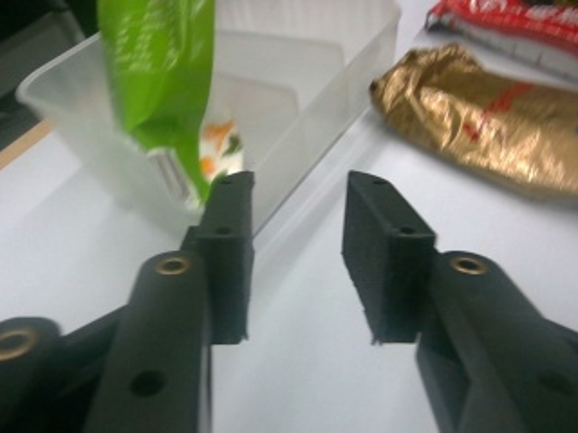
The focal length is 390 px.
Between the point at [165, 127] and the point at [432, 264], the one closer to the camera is the point at [432, 264].
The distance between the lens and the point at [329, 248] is 22.2 centimetres.
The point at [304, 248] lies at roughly 22.5 centimetres from the camera.
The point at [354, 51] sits 32.6 centimetres from the camera.
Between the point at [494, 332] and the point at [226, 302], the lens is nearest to the point at [494, 332].
